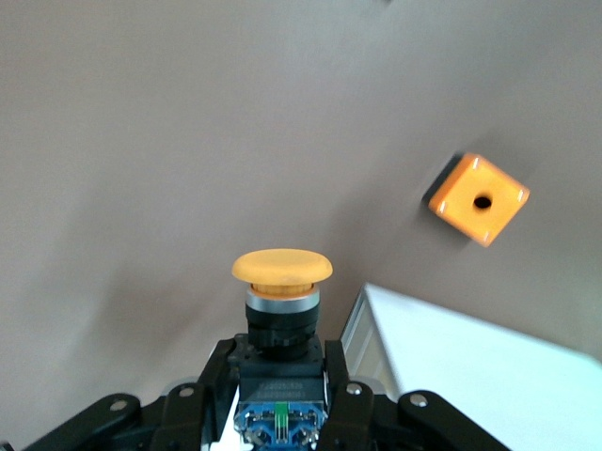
Question: Suppose a depth-based mist overlay is applied to the picture. Which of the yellow button @ (477, 197) or the yellow cap @ (275, 272) would be hidden more by the mist?
Answer: the yellow button

Question: If you counted objects on each side of the photo's vertical midline, which side's count, right or left, would include the yellow button @ (477, 197)?
Answer: right

Question: Which direction should a lid resting on the yellow button @ (477, 197) be shifted in the image to cover the yellow cap @ (275, 272) instead, right or left?
Answer: left

Question: In pixel coordinates with the origin at the top-left and y increasing downward, which has the larger y value: the yellow button @ (477, 197) or the yellow cap @ (275, 272)?
Answer: the yellow cap

Question: Dragging both straight at the camera, does the yellow button @ (477, 197) reach it before the yellow cap @ (275, 272)?
Answer: no

Question: Which is less likely to get stuck when fed through a small hole, the yellow cap @ (275, 272) or the yellow button @ (477, 197)?
Answer: the yellow cap

